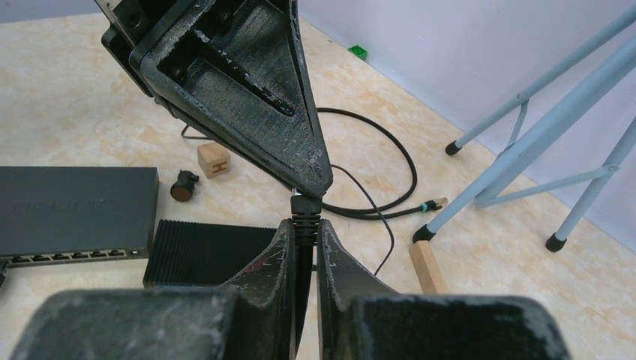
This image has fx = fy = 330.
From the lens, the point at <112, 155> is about 39 cm away.
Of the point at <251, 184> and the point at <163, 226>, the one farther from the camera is the point at <251, 184>.
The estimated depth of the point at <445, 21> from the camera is 58 cm.
